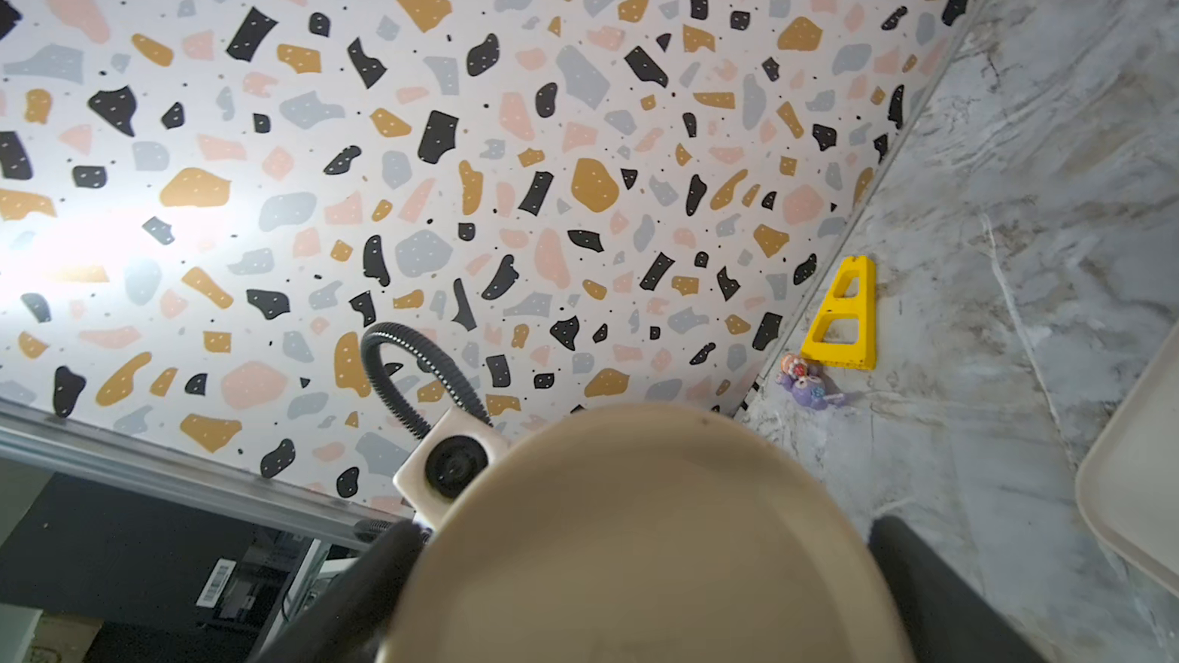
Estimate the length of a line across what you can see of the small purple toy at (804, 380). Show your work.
Real size ≈ 7.0 cm
Edge pixels: (782, 358), (829, 405)
Size in the image = √((829 − 782)² + (405 − 358)²) = 66 px
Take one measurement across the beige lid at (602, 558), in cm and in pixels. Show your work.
Real size ≈ 7.3 cm
Edge pixels: (422, 558), (870, 558)
Size in the image = 870 − 422 = 448 px
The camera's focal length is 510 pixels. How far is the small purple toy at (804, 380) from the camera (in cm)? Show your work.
Depth = focal length × real size ÷ size in the image = 510 × 7.0 ÷ 66 = 54.1 cm
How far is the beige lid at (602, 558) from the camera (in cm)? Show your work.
Depth = focal length × real size ÷ size in the image = 510 × 7.3 ÷ 448 = 8.3 cm
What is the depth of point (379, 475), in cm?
63.2
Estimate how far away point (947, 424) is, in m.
0.441
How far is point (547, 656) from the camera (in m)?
0.079
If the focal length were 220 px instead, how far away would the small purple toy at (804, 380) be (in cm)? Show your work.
Depth = focal length × real size ÷ size in the image = 220 × 7.0 ÷ 66 = 23.3 cm
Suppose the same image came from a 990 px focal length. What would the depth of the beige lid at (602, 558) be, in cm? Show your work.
Depth = focal length × real size ÷ size in the image = 990 × 7.3 ÷ 448 = 16.1 cm
